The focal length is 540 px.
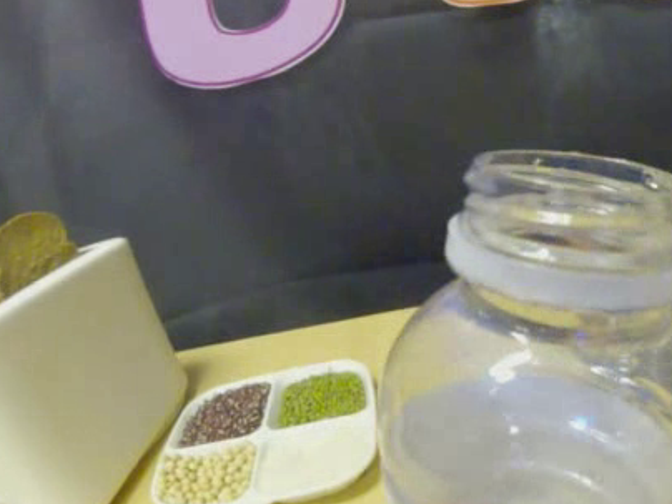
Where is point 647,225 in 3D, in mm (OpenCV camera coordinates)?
(43, -6, 68)

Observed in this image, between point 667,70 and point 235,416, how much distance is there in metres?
0.619

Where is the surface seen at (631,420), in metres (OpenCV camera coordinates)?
(0.044, 0.029, 0.071)

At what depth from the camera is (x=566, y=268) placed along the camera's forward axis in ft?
0.233

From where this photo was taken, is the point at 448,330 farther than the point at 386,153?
No

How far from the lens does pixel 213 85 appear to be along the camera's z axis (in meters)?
0.631

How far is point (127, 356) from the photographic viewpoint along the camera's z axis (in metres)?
0.372

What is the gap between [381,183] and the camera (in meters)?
0.636

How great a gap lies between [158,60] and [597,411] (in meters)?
0.696

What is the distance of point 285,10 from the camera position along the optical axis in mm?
594

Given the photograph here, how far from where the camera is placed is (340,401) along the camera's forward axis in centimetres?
33.7

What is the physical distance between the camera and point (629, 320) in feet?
0.233

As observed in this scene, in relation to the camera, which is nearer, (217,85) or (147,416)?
(147,416)

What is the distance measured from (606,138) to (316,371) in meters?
0.454

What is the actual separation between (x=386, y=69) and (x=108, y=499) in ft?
1.782

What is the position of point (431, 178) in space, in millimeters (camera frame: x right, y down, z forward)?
(106, -98, 625)

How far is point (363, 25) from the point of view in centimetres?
58.8

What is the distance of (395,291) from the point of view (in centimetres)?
67.1

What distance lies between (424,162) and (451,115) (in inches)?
2.71

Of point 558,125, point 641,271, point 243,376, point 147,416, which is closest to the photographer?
point 641,271

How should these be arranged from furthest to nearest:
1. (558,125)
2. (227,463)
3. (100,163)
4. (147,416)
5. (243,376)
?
(100,163) > (558,125) > (243,376) > (147,416) > (227,463)

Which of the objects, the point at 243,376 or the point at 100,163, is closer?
the point at 243,376

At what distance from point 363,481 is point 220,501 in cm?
8.3
